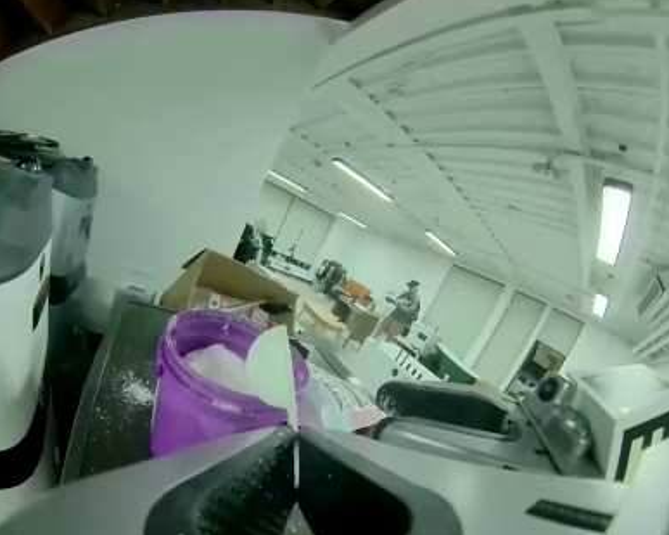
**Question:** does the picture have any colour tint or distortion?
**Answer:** yes, it has a greenish tint and a curved, wide-angle look.

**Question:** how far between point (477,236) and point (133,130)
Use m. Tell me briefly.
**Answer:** Straight line: 4.69 m.

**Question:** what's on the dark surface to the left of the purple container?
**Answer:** there's a scattering of white powder or grains on it.

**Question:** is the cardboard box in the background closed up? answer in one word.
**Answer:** no

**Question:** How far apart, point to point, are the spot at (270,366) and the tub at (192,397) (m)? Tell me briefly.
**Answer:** approx 0.11 m

